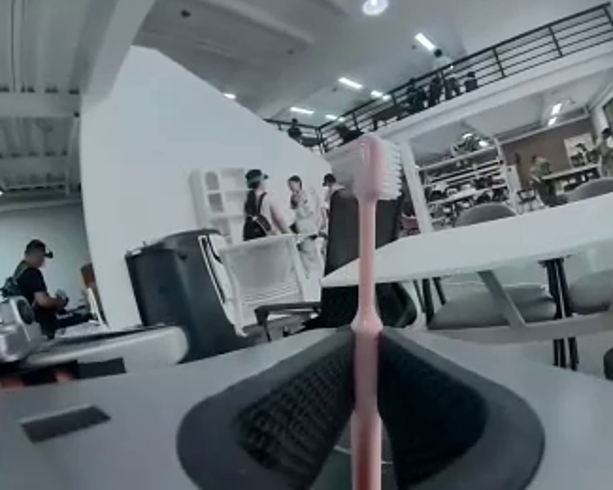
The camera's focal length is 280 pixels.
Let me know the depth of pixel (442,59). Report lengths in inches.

185.2 inches

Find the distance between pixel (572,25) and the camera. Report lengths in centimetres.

261.4 centimetres

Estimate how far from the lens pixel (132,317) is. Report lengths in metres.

2.200 metres

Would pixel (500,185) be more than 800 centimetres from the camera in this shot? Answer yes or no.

no

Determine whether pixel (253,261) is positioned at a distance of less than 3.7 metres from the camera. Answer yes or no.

yes

